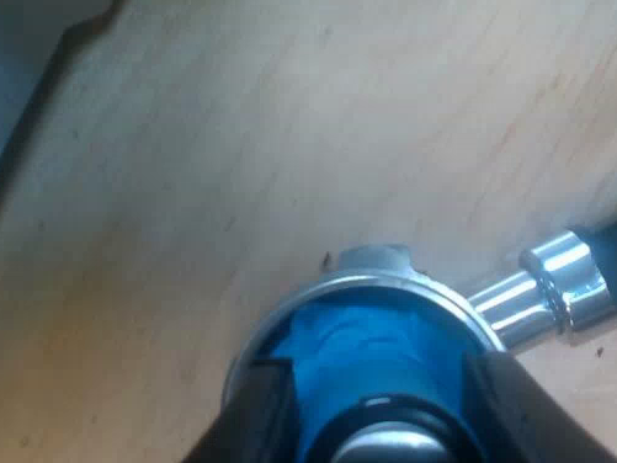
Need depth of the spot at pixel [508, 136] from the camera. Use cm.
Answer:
18.9
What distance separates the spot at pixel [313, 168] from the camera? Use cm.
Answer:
18.7
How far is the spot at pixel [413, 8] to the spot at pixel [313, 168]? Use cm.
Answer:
4.9
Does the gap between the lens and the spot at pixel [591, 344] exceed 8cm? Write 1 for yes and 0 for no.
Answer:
1
